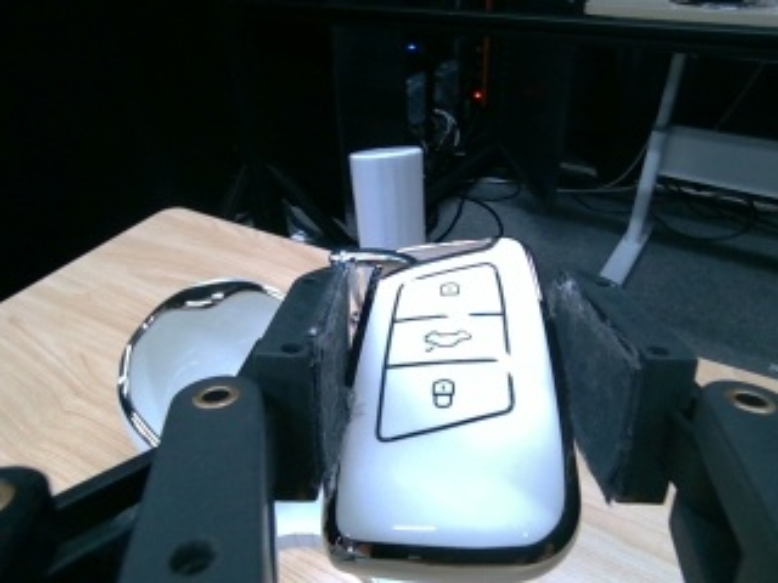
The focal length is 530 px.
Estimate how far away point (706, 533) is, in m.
0.068
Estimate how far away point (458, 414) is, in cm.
8.9
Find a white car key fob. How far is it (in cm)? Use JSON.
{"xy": [453, 504], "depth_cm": 8.0}
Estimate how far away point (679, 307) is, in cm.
144.8
